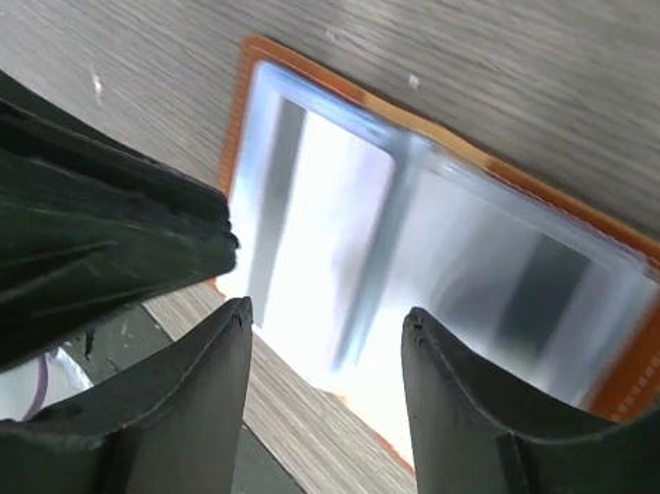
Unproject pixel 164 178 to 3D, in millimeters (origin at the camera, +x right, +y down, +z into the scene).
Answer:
(-48, -20, 163)

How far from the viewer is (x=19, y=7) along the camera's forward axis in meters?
0.331

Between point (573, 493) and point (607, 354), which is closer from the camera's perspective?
point (573, 493)

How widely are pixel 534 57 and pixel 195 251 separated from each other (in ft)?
0.336

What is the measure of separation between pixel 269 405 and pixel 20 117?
0.150 m

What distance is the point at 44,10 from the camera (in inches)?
12.08

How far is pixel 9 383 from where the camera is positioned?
1.752ft

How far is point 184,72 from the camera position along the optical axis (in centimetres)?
22.6

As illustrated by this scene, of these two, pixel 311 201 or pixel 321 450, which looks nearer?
pixel 311 201

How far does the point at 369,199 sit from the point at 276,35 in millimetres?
68

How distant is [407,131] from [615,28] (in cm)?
5.6

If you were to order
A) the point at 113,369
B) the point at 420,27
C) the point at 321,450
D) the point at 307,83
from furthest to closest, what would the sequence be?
the point at 113,369
the point at 321,450
the point at 307,83
the point at 420,27

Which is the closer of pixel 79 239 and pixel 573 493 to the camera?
pixel 573 493

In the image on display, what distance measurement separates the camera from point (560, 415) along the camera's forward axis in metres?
0.075

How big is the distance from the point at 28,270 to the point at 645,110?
0.485ft

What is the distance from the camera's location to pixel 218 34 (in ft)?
0.676

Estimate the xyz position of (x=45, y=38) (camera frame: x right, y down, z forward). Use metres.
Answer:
(-0.162, -0.119, 0.314)

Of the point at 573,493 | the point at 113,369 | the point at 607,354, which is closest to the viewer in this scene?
the point at 573,493

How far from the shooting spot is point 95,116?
0.292 meters

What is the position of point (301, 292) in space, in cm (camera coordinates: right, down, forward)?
(-1.0, 1.6, 18.7)

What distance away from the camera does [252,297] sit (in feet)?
0.680

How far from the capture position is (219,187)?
22.3 centimetres

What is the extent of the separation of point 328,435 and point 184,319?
101 mm
